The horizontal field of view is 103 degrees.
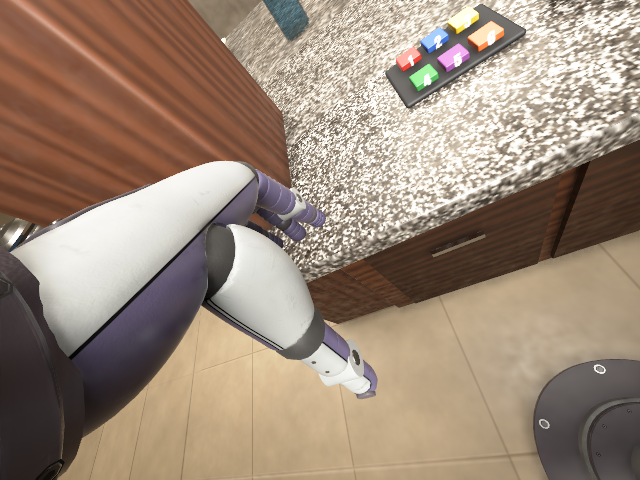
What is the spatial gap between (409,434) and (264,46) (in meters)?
1.856

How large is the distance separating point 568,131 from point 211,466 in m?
2.090

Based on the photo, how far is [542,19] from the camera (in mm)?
443

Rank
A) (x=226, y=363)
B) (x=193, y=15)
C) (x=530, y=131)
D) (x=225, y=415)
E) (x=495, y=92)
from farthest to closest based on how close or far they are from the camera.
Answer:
(x=226, y=363) → (x=225, y=415) → (x=193, y=15) → (x=495, y=92) → (x=530, y=131)

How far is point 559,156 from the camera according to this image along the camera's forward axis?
0.349 meters

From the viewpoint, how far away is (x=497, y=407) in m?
0.926

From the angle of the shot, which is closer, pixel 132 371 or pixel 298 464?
pixel 132 371

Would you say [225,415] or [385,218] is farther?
[225,415]

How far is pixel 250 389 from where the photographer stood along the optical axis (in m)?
1.547

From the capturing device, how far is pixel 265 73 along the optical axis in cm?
107.5

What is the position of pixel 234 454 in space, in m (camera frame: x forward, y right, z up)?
(1.427, -0.481, -1.206)

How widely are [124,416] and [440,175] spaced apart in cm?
296.8

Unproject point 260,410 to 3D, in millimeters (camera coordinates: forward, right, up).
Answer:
(1451, -340, -975)

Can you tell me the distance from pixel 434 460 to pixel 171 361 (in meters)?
2.007

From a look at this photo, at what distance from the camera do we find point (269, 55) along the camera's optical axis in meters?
1.140

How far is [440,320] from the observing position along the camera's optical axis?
3.743ft

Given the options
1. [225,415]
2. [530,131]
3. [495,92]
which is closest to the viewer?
[530,131]

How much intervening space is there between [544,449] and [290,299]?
118.9 centimetres

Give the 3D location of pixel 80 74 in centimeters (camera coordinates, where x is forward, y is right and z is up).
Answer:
(31.6, -29.8, 20.6)

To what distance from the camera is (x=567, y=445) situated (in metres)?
0.775

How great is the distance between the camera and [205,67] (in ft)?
1.723

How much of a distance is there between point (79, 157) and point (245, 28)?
1741mm

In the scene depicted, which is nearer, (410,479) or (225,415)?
(410,479)
